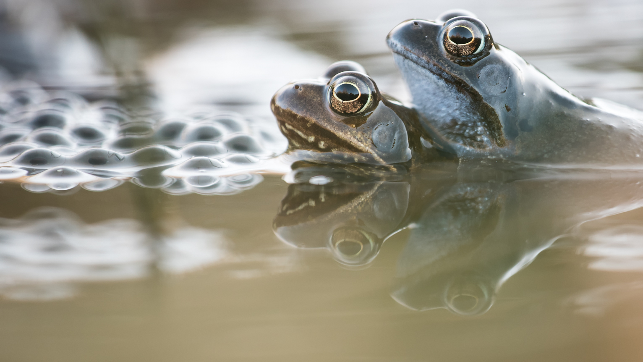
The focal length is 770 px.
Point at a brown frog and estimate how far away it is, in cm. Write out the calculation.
Pixel: (351, 121)
Edges: (272, 99), (452, 155)
Size in the image = √((452 − 272)² + (155 − 99)²) = 189 px
Real size ≈ 3.2 cm
Distance from the camera = focal length × real size ÷ size in the image = 770 × 3.2 ÷ 189 = 13.0 cm
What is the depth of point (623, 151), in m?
0.133
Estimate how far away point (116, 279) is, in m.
0.094
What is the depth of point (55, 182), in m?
0.122
